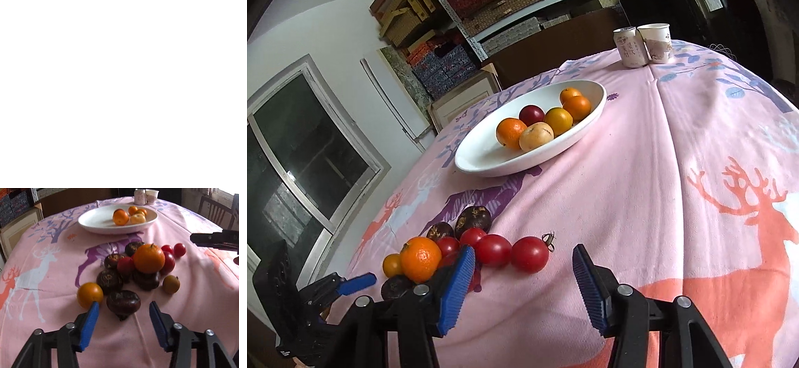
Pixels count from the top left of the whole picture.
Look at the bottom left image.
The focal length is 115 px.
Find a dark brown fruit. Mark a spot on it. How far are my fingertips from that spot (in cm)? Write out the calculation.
Where the fingertips would meet: pixel (123, 305), depth ≈ 13.1 cm
Dark brown fruit: pixel (123, 304), depth ≈ 12.9 cm
Forward = object depth - fingertip depth = 12.9 - 13.1 = -0.2 cm
Right of the fingertips ≈ 0.0 cm
Down from the fingertips ≈ -0.2 cm
Total distance = √(forward² + right² + down²) = √((-0.2)² + 0.0² + (-0.2)²) = 0.3 cm
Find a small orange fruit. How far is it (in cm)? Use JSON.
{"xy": [90, 295], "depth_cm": 13.8}
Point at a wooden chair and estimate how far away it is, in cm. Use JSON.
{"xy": [213, 212], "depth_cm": 64.7}
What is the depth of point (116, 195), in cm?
108.9
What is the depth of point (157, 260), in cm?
14.9
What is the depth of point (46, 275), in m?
0.206
